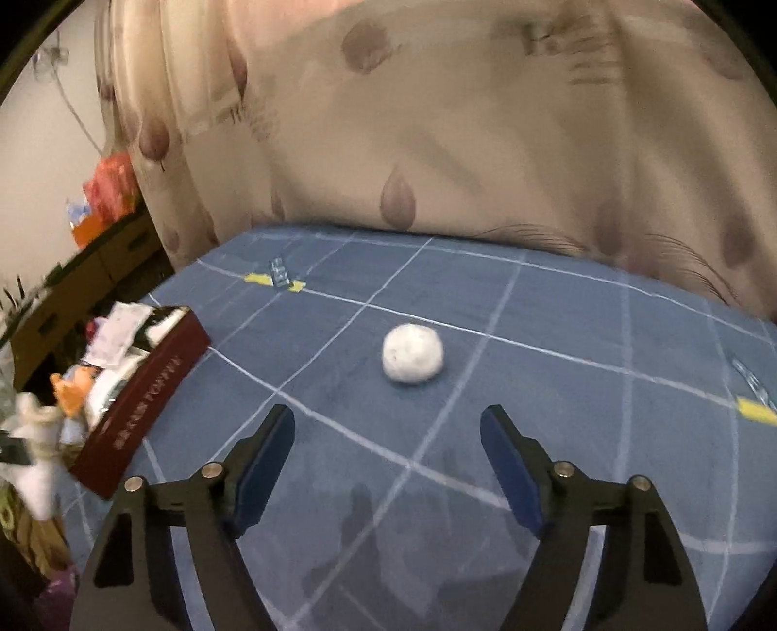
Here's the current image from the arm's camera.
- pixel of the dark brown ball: Not found
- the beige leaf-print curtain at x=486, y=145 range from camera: 27.4 cm
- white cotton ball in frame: Yes
